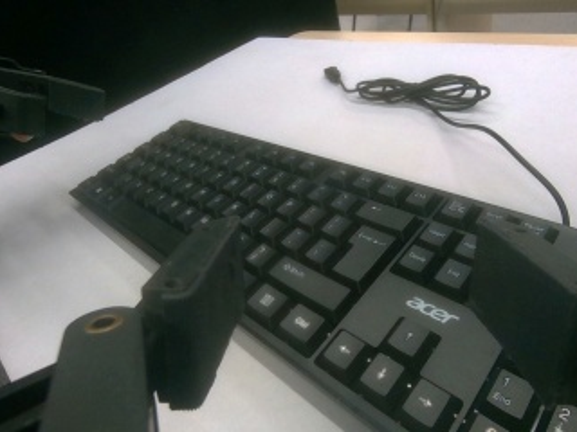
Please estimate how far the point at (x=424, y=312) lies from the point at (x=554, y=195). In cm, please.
11.3cm

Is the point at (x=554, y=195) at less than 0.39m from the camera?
Yes

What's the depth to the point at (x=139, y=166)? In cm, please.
34.4cm

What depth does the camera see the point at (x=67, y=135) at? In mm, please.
500mm

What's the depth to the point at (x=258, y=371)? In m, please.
0.182m

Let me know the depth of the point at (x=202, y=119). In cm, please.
43.7cm

